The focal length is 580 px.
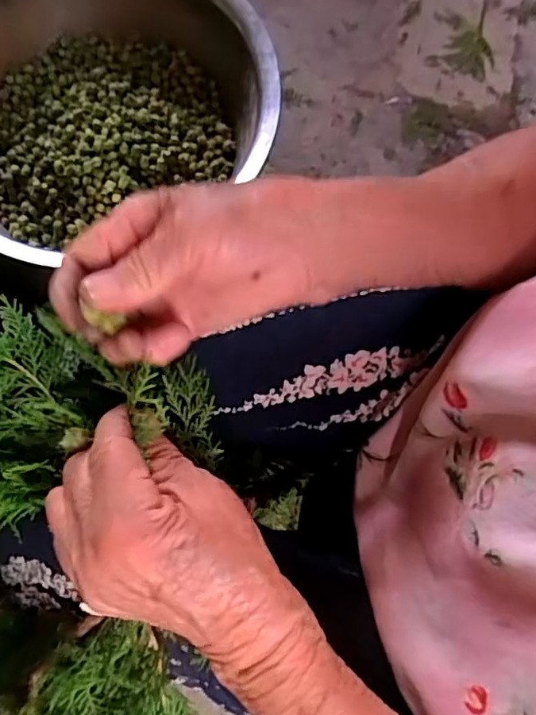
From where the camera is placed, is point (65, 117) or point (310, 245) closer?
point (310, 245)

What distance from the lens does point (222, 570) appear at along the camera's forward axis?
0.223 meters

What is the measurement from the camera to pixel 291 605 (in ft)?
0.775

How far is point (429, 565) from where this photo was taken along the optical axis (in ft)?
0.983

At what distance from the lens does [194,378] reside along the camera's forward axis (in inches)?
11.43

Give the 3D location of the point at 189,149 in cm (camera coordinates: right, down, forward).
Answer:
(-11.1, -28.0, 80.2)

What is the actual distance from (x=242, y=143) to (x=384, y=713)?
713 mm

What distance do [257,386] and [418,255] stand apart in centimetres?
10.9

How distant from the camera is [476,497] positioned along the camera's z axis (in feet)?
0.915

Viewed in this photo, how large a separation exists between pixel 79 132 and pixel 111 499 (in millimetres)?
672

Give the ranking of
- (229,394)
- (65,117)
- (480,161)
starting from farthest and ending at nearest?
(65,117), (229,394), (480,161)

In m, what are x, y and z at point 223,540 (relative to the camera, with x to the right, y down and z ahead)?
(-0.018, 0.074, 0.226)

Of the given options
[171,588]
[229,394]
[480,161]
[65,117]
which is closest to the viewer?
[171,588]

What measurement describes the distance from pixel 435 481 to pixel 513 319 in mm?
90

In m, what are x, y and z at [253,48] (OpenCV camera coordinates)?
(-0.023, -0.383, 0.756)

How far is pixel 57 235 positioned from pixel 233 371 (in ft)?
1.721

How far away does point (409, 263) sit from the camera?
302 millimetres

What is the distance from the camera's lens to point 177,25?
805 mm

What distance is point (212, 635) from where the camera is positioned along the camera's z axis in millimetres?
223

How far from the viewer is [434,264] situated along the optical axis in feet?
1.004

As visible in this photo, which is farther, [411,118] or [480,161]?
[411,118]

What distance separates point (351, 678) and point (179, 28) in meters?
0.824
